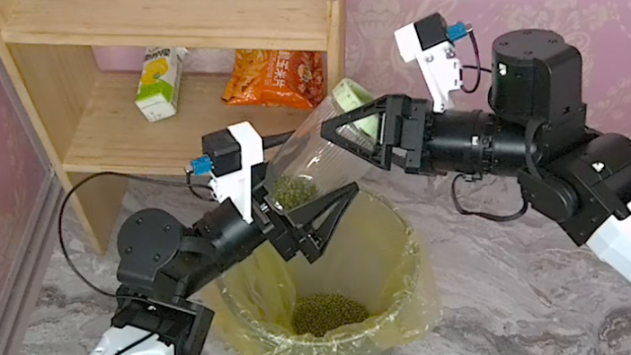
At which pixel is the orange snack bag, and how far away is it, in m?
(255, 77), 0.972 m
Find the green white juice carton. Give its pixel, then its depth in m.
(161, 68), 0.971 m
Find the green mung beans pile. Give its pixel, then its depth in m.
(313, 315), 0.972 m
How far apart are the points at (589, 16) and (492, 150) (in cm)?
59.2
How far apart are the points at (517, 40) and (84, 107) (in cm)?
69.0
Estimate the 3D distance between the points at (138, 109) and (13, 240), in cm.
38.2
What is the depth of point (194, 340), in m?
0.633
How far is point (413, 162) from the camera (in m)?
0.583
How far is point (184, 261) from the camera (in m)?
0.593
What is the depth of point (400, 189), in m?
1.182
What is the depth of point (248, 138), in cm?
59.2
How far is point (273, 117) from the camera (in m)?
0.980
